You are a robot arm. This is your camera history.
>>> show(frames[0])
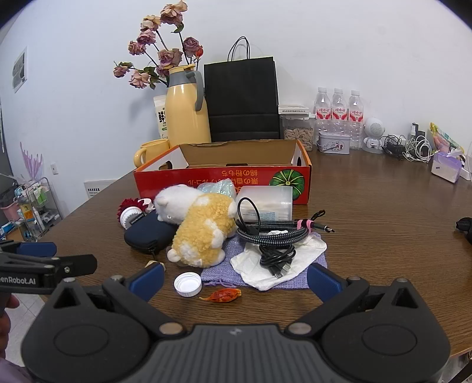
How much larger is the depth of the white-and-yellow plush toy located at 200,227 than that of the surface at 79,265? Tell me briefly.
That's about 8.0 cm.
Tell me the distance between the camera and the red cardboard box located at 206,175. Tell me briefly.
Close to 36.7 cm.
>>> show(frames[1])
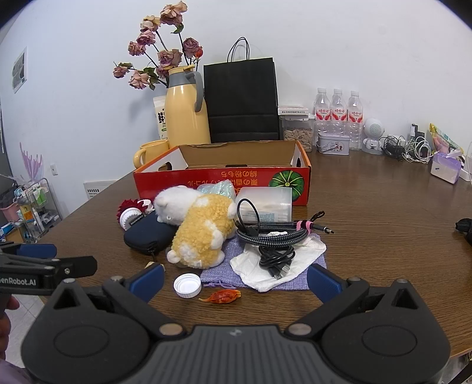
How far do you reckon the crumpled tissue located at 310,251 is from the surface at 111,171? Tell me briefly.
Approximately 119.7 cm.
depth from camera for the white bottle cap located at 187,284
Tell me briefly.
Its depth is about 22.4 cm.
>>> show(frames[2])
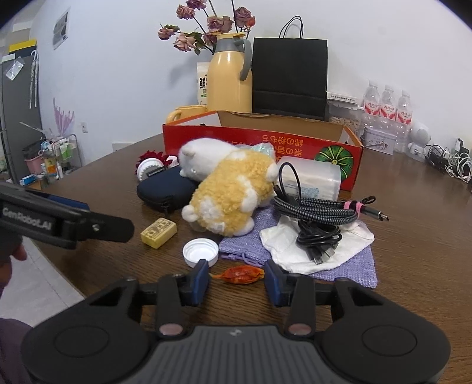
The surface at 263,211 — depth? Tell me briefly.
I'd say 23.6 cm.
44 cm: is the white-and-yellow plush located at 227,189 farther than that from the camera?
No
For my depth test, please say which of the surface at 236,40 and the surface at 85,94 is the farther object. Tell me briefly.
It's the surface at 85,94.
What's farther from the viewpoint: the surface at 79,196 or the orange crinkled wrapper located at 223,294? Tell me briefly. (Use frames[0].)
Probably the surface at 79,196.
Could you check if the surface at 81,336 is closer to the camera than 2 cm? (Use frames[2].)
No
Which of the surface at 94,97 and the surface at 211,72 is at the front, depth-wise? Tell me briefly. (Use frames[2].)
I'd say the surface at 211,72.
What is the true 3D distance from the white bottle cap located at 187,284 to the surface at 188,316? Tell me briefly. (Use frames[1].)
I get 3.7 cm.
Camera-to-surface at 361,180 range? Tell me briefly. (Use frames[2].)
Around 34.4 cm.
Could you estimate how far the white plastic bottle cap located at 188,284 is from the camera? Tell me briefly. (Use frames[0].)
Approximately 22.3 cm.
